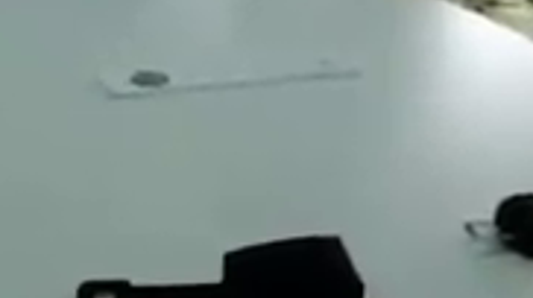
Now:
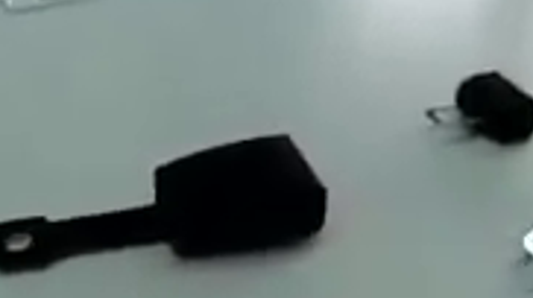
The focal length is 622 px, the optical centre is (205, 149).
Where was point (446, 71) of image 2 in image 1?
[489, 190]
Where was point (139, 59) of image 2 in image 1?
[220, 154]
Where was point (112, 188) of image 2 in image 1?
[186, 264]
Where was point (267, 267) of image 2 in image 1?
out of view
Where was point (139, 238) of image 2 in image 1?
out of view
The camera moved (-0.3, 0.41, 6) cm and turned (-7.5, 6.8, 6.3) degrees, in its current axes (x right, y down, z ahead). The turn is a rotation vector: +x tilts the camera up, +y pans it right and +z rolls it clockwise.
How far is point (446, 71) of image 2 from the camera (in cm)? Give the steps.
Match in image 1: (489, 190)
Lens distortion: too large to triangulate
Depth ≈ 45.4 cm
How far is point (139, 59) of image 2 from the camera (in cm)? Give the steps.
Match in image 1: (220, 154)
Lens distortion: small
Corrected for the turn = (220, 154) rotated by (7.5, -6.8, -6.3) degrees = (142, 75)
Parallax in y = 75 - 59 = 16 px
Pixels from centre = 75 - 149 = -74 px
Depth = (focal length * move down - pixels from centre * move ahead) / parallax = (622 * 0.41 - (-74) * 6) / 16 = (255.02 - (-444)) / 16 = 699.02 / 16 = 43.7 cm
